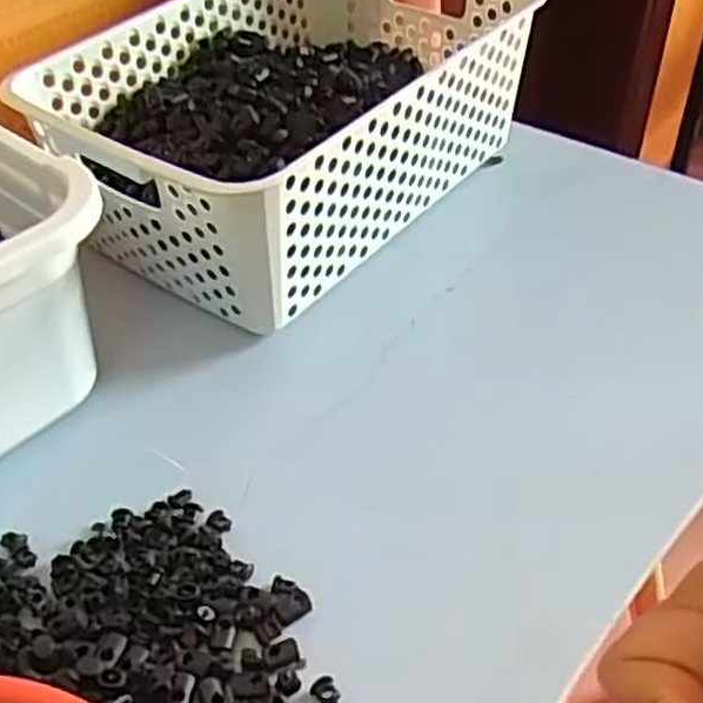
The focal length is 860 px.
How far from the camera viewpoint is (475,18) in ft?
1.962

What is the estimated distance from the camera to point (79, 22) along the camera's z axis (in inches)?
22.59

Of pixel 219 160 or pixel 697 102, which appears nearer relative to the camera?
pixel 219 160

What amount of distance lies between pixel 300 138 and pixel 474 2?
0.629ft

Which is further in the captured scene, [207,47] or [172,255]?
[207,47]

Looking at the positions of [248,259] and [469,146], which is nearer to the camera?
[248,259]

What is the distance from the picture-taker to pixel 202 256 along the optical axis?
1.531 feet

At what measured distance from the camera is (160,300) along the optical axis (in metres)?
0.527

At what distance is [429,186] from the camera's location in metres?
0.558

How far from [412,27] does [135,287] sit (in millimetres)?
285

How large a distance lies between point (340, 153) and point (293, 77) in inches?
4.36

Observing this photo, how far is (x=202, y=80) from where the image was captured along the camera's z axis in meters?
0.554

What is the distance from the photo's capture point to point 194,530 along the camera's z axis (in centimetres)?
39.8

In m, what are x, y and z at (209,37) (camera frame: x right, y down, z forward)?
(-0.098, -0.217, 0.595)

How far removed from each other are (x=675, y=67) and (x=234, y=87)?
1.388 meters

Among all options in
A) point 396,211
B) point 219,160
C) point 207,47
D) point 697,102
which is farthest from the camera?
point 697,102

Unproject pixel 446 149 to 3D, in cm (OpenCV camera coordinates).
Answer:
(6.1, -12.9, 55.1)

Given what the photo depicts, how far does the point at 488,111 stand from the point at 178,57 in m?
0.211

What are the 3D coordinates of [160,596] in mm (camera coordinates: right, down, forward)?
(-81, 105, 368)

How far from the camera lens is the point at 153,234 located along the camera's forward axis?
0.480 m

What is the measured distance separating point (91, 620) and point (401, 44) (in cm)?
47.0

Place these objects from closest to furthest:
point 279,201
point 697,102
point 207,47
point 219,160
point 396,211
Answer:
point 279,201 < point 219,160 < point 396,211 < point 207,47 < point 697,102

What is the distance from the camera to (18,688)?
320 mm
